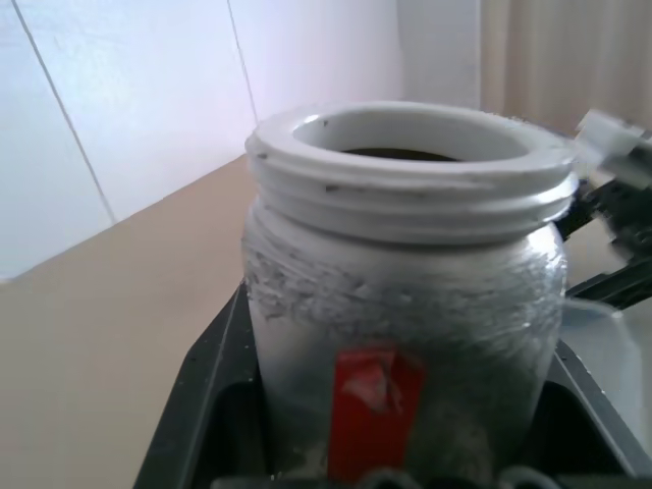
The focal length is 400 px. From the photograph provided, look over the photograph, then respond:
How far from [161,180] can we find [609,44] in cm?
101.8

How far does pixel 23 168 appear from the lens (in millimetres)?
470

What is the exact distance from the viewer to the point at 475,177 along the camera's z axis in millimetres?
53

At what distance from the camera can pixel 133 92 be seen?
1.923 ft

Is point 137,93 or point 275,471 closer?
point 275,471

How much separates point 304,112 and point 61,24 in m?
0.60

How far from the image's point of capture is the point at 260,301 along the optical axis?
0.198 feet

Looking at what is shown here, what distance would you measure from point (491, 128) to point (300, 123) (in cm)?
3.0

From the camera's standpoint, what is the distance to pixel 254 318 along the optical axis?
0.06 metres

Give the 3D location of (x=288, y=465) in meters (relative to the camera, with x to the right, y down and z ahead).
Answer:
(-0.006, 0.036, 0.064)

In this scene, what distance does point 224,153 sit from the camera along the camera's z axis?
2.469 ft

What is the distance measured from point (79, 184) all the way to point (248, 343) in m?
0.57

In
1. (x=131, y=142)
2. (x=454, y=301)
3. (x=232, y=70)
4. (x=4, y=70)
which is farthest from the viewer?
(x=232, y=70)

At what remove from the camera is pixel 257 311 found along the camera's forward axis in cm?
6.1

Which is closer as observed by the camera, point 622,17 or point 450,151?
point 450,151

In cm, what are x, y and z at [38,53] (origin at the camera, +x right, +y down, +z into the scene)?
(-34.7, -23.0, 47.6)

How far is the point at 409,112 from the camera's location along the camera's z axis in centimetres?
6.4

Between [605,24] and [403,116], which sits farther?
[605,24]

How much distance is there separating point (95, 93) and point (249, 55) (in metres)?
0.34

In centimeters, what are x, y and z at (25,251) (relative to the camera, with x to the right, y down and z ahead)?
(-36.3, 0.8, 47.7)

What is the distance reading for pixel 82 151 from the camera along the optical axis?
1.736 feet

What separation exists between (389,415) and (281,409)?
0.02m

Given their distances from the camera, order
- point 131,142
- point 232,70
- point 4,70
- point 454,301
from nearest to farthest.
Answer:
1. point 454,301
2. point 4,70
3. point 131,142
4. point 232,70
